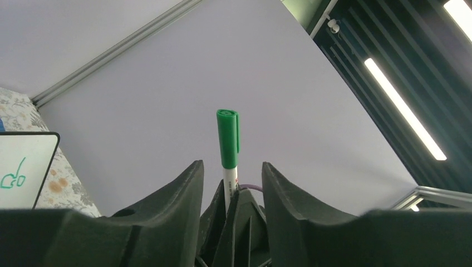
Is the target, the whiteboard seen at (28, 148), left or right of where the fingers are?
left
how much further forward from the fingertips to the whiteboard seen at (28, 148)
166 mm
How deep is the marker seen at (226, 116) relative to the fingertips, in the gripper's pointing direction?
15 mm
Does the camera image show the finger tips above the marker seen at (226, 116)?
no
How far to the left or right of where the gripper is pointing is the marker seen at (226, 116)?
4 mm left
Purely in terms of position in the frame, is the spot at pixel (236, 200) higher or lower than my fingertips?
lower
